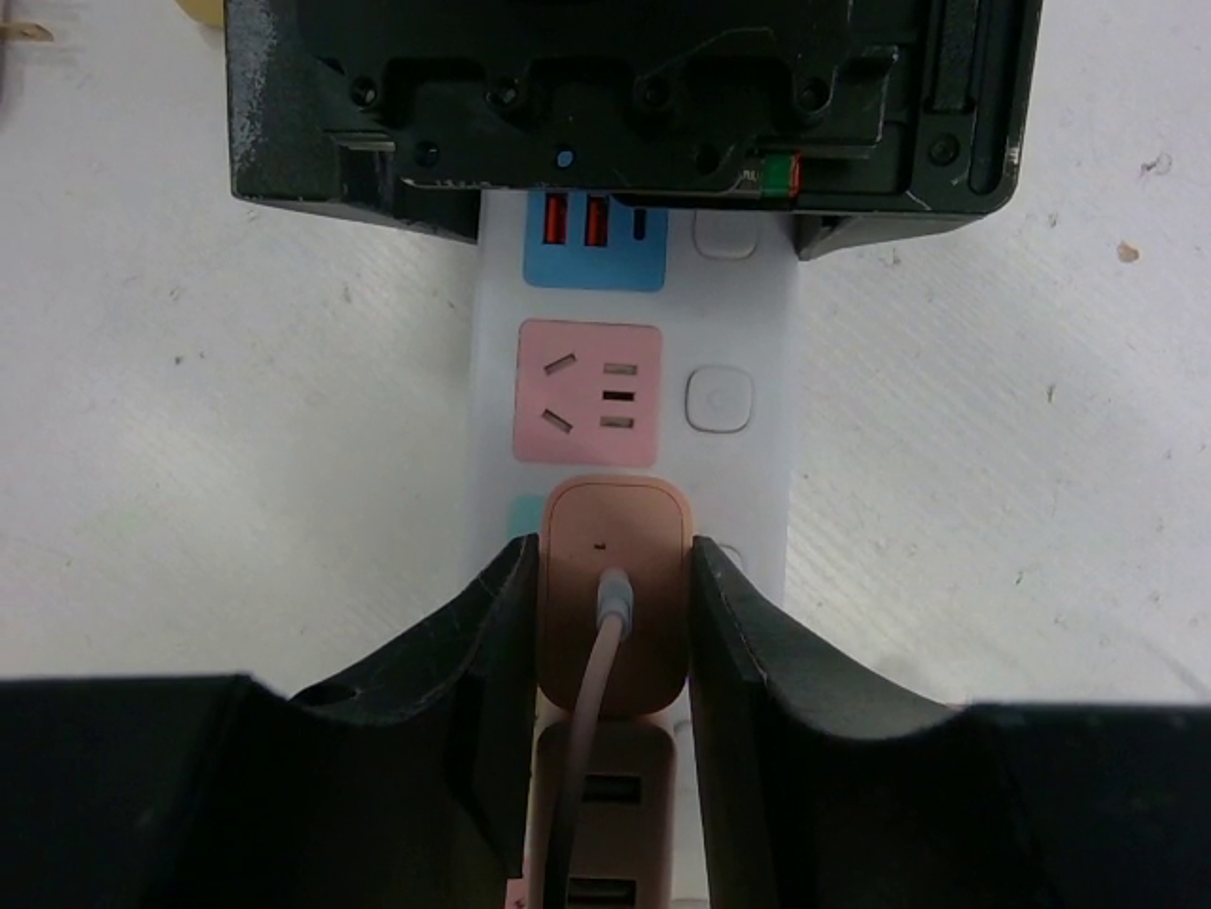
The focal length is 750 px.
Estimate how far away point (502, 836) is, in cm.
10.1
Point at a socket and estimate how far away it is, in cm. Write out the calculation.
Pixel: (587, 408)
Opposite edges: (517, 390), (659, 397)
Size in the image = √((659 − 517)² + (397 − 390)²) = 142 px
Real size ≈ 3.4 cm
Distance = focal length × real size ÷ size in the image = 750 × 3.4 ÷ 142 = 18.0 cm
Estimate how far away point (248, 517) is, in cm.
20.2
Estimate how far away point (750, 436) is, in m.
0.178
